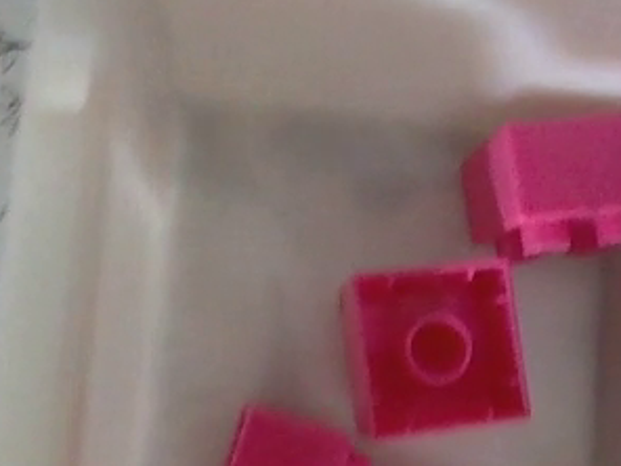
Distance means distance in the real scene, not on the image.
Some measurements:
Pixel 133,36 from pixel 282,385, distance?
Straight-line distance, pixel 133,36 to pixel 282,385: 3.3 inches.
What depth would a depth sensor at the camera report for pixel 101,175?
By my estimate, pixel 101,175 is 4.2 inches from the camera.
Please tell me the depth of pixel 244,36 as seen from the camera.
The depth of pixel 244,36 is 5.6 inches.
